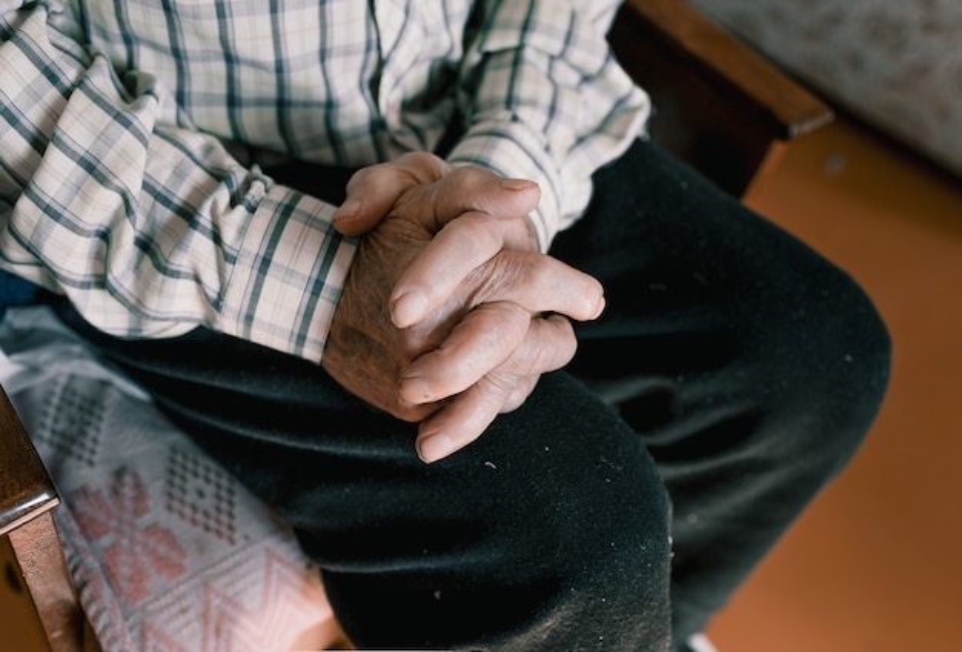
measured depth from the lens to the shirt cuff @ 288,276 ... 781 mm.
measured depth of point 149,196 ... 780 mm.
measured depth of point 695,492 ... 990 mm.
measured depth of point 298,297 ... 782 mm.
